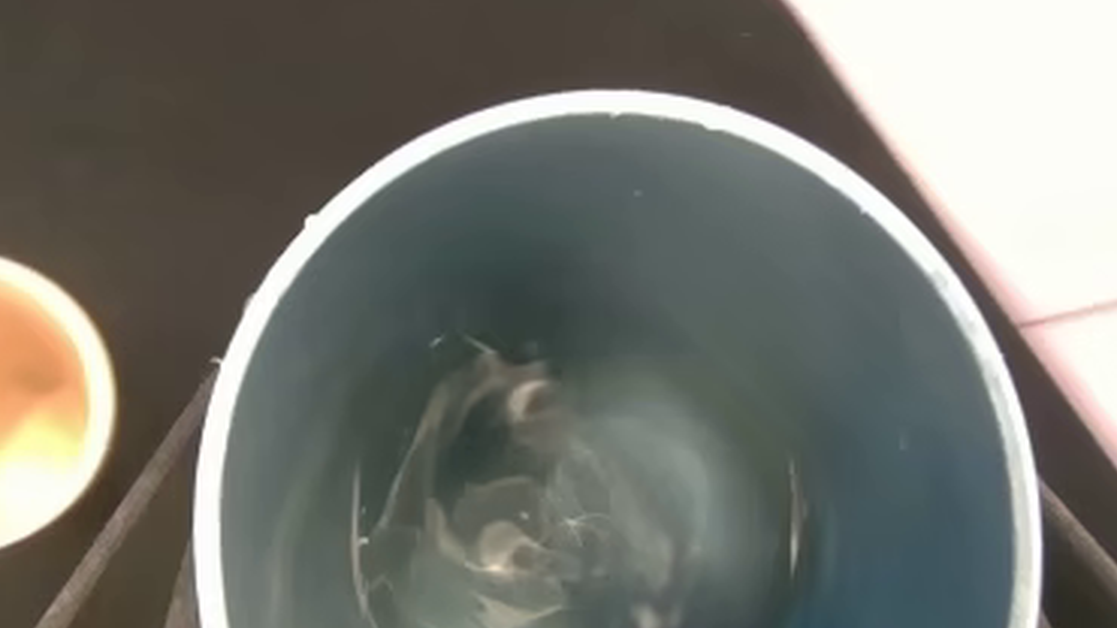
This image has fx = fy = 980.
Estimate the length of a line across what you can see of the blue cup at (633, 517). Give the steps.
Real size ≈ 6.5 cm
Endpoints: (197, 517), (1036, 517)
Size in pixels = 1036 - 197 = 839 px
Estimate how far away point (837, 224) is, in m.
0.084
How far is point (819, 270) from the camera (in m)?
0.090
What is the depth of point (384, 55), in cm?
39.6
